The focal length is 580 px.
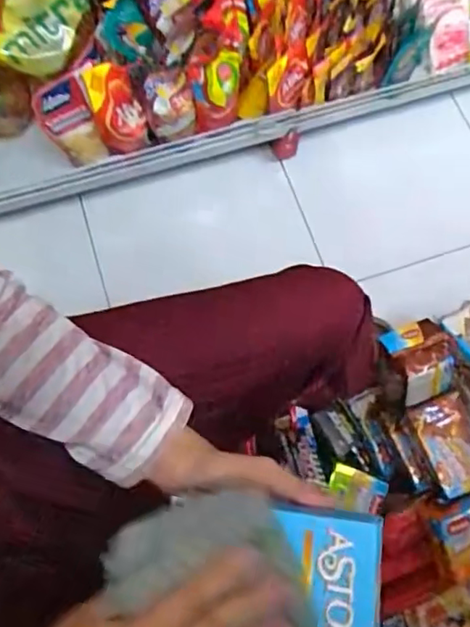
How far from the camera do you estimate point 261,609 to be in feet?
1.19

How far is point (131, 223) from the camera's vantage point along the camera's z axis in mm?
1159

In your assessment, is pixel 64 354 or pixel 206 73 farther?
pixel 206 73

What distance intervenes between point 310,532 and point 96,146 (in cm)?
72.6

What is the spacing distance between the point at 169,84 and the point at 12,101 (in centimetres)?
25.2

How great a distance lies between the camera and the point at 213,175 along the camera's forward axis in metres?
1.14

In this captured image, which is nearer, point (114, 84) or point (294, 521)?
point (294, 521)

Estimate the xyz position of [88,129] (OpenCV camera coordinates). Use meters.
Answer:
(-0.228, -0.287, 0.886)

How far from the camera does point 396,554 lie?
0.77m

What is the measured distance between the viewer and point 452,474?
73.5 centimetres

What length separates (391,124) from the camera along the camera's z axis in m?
1.13

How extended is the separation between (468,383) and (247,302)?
14.97 inches

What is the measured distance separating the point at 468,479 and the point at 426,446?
0.06m

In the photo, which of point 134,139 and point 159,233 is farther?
point 159,233

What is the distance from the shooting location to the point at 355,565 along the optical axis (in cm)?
36.9

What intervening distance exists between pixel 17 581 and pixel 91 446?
12.2cm

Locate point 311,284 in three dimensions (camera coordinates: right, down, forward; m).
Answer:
(0.074, -0.029, 0.557)

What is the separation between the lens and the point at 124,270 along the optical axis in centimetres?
118.4

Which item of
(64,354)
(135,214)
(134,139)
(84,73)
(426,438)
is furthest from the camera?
(135,214)

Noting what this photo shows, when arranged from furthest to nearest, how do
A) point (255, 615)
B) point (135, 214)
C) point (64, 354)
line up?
point (135, 214) → point (64, 354) → point (255, 615)

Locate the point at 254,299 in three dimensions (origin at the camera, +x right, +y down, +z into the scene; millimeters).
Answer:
(19, -15, 559)

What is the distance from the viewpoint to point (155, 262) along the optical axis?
1184 millimetres

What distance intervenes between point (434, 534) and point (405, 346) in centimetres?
23.0
